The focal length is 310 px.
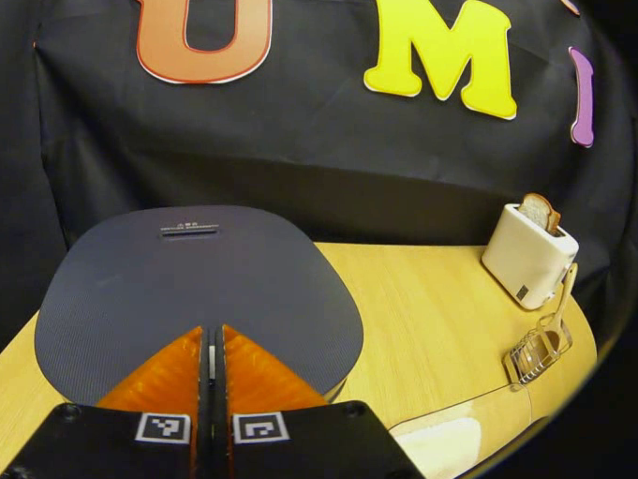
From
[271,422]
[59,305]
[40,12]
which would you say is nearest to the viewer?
[271,422]

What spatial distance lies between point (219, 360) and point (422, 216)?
1.856 ft

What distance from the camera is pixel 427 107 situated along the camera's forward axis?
1.539 feet

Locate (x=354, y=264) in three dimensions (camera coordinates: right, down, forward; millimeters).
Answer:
(71, 55, 572)

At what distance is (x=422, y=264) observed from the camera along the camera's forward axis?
592mm

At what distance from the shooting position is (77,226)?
542mm

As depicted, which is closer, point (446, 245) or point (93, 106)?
point (93, 106)

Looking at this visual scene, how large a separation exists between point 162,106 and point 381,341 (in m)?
0.572

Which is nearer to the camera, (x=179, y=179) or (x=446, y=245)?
(x=179, y=179)

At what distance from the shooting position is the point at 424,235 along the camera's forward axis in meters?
0.646

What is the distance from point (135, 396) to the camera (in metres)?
0.077

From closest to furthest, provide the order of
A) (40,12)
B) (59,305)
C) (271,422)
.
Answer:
(271,422), (59,305), (40,12)

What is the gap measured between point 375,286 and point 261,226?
1.074 feet

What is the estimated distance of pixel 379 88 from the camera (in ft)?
1.488

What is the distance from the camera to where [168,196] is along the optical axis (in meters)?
0.550

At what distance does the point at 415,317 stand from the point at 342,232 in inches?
10.45

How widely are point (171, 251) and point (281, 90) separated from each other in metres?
0.398

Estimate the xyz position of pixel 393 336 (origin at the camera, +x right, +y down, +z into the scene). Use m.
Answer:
(0.116, 0.155, 0.398)

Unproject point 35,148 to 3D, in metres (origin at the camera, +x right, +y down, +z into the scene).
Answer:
(-0.605, -0.221, 0.396)

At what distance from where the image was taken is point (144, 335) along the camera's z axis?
13.0 centimetres

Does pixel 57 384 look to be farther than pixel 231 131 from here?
No

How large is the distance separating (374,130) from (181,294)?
1.499 feet

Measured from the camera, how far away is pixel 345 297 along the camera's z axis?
18.7 cm
